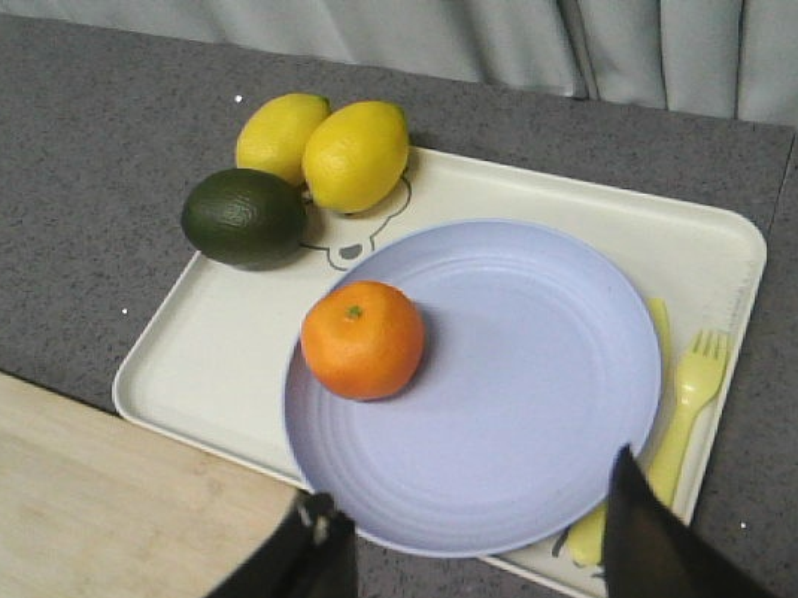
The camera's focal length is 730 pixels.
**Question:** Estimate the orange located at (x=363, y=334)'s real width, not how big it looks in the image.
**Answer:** 6.9 cm

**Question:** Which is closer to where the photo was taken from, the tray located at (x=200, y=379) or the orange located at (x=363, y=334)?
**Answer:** The orange

